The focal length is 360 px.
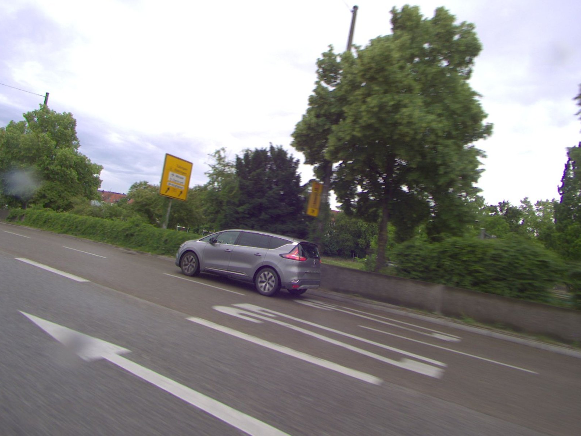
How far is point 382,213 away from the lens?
582 inches

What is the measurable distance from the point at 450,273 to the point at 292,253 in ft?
16.7

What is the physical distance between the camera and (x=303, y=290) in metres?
9.04

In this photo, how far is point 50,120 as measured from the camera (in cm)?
2877

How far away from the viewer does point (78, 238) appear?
19.2 m

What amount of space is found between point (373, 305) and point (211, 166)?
38.4ft

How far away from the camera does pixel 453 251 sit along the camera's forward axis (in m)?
10.8

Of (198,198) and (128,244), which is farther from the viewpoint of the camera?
(198,198)

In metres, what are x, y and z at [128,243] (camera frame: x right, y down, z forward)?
(-7.98, 1.19, 17.40)

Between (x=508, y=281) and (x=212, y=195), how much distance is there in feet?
41.4

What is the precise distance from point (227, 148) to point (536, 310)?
13.8 meters

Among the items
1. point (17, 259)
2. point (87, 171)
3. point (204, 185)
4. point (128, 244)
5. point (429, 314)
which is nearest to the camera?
point (17, 259)

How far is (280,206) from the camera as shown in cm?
1540

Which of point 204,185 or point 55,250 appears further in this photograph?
point 204,185

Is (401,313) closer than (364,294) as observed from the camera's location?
Yes

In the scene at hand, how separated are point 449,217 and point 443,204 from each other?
513 millimetres

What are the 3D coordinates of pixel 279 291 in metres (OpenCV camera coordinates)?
(-0.29, 1.85, 9.36)

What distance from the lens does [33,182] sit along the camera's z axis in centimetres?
2788

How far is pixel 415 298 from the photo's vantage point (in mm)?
10642

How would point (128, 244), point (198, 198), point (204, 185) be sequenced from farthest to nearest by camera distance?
point (198, 198) > point (204, 185) > point (128, 244)

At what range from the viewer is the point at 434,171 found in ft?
41.3

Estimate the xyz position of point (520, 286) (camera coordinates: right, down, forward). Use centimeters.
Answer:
(627, 180, 990)

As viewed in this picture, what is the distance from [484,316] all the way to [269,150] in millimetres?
11059
